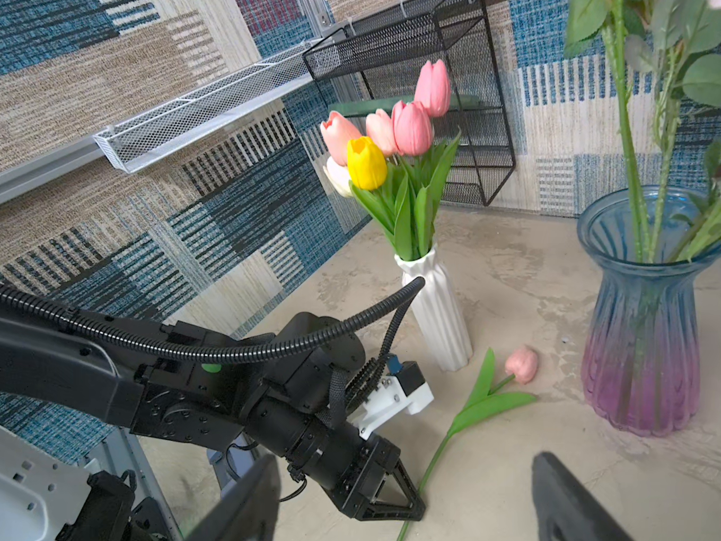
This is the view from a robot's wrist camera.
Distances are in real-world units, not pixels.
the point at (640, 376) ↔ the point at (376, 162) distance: 31 cm.
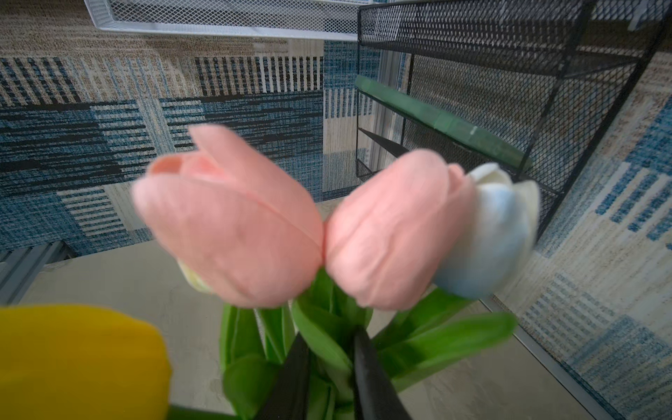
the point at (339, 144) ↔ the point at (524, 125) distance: 39 cm.
